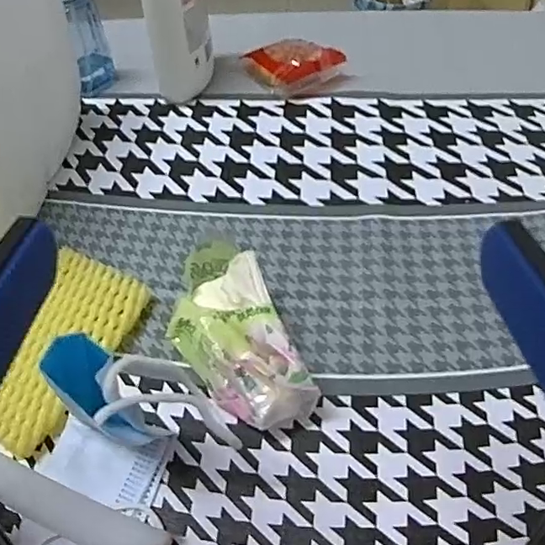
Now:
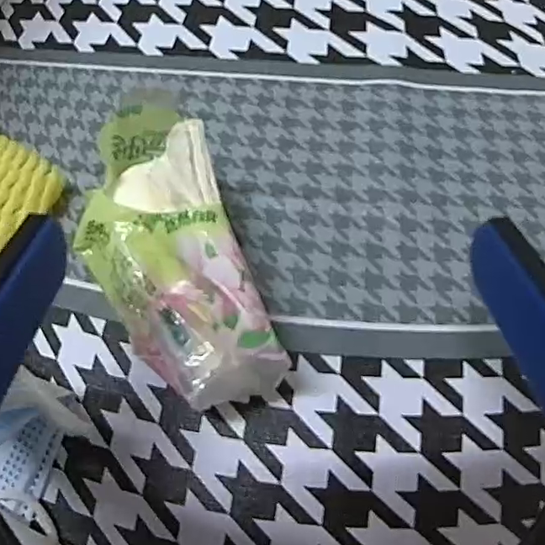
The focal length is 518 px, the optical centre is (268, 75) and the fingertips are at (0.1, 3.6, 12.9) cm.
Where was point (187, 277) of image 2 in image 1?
[251, 349]
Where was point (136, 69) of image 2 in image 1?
[189, 213]
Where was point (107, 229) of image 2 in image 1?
[193, 322]
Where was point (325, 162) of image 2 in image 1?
[332, 275]
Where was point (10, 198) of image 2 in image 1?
[114, 306]
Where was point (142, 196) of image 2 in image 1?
[216, 300]
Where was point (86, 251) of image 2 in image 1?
[175, 339]
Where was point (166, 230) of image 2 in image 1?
[238, 320]
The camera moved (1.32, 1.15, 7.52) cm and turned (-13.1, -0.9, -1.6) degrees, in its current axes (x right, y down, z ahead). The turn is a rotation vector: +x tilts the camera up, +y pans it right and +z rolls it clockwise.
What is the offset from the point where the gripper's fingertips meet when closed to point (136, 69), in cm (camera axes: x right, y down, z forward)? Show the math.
Match in image 1: (189, 213)
Lens distortion: small
With the camera's turn undone = (189, 213) rotated by (13.1, 0.9, 1.6) degrees = (198, 89)
Disparity in x = 198 - 136 = 62 px
Pixels from centre = 198 - 268 = -70 px
Depth = (focal length * move right - pixels from centre * move ahead) / disparity = (518 * 1.32 - (-70) * 7.52) / 62 = (683.76 - (-526.4)) / 62 = 1210.16 / 62 = 19.5 cm
Right of the camera = (x - centre x) * depth / focal length = (136 - 268) * 19.5 / 518 = -5.0 cm
Down from the camera = (y - centre y) * depth / focal length = (69 - 75) * 19.5 / 518 = -0.2 cm
From the fingertips = (right, down, depth) - fingertips = (-5.0, -0.2, 19.5) - (0.1, 3.6, 12.9) = (-5.1, -3.8, 6.6) cm
Would closing now pinch that exact spot? no
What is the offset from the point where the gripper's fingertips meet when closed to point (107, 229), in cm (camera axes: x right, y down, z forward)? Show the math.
Match in image 1: (193, 322)
Lens distortion: significant, but it mostly cancels in the depth
With the camera's turn undone = (193, 322) rotated by (13.1, 0.9, 1.6) degrees = (202, 187)
Disparity in x = 202 - 107 = 95 px
Pixels from centre = 202 - 268 = -66 px
Depth = (focal length * move right - pixels from centre * move ahead) / disparity = (518 * 1.32 - (-66) * 7.52) / 95 = (683.76 - (-496.32)) / 95 = 1180.08 / 95 = 12.4 cm
Right of the camera: about -4.1 cm
Down from the camera: about 3.9 cm
From the fingertips = (right, down, depth) - fingertips = (-4.1, 3.9, 12.4) - (0.1, 3.6, 12.9) = (-4.2, 0.3, -0.5) cm
Would closing now pinch that exact spot? maybe
